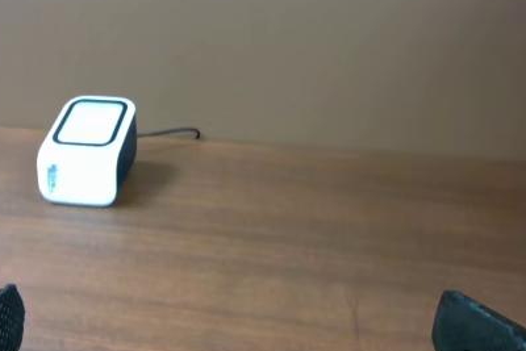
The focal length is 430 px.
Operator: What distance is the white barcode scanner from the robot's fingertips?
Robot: about 393 millimetres
